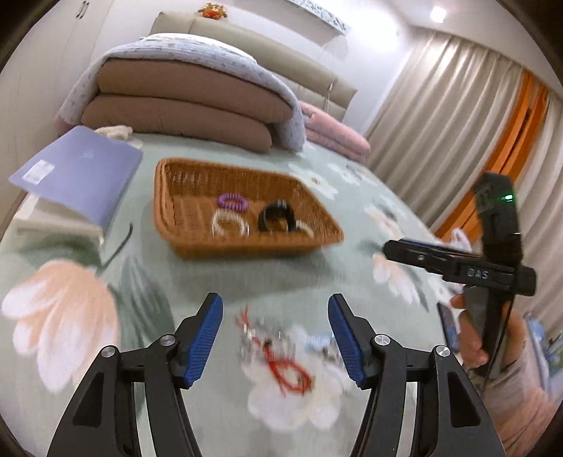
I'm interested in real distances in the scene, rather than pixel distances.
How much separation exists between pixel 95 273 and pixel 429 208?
210.2 centimetres

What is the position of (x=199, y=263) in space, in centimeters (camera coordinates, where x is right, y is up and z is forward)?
(-10.1, -3.0, 27.0)

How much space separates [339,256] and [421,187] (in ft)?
5.796

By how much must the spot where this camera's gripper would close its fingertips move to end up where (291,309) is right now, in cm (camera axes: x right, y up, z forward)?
(2.0, -5.7, 15.1)

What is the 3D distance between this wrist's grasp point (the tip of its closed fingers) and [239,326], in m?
0.126

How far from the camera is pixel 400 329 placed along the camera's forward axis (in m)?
0.342

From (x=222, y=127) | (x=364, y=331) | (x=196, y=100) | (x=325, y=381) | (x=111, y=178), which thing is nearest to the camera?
(x=364, y=331)

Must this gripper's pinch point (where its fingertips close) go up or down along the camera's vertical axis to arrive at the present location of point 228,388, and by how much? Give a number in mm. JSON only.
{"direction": "down", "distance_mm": 109}

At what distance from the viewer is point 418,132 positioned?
62.26 inches

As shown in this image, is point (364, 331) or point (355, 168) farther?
point (355, 168)

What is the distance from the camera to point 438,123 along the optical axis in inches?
54.11

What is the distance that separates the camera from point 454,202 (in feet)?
4.399

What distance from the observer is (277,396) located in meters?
0.184

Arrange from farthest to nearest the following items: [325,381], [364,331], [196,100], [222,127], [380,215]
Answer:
[380,215] → [222,127] → [196,100] → [325,381] → [364,331]

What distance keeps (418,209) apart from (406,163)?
1.560 feet

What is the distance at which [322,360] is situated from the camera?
240 mm

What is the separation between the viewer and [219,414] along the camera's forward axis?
5.83 inches

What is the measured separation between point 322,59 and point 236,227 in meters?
2.144

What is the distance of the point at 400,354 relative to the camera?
63 mm

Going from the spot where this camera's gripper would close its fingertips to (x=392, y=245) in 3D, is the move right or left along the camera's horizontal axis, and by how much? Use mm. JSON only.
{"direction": "right", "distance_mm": 105}

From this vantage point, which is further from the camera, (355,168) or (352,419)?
(355,168)

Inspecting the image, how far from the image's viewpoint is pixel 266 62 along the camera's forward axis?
1.275 m

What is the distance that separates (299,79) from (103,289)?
1.962 meters

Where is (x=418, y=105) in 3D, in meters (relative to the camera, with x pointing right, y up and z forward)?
(1.420, 1.359, 1.520)

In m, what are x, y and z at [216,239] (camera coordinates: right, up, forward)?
(-0.065, 0.002, 0.228)

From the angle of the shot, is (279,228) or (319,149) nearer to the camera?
(279,228)

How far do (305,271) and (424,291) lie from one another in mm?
407
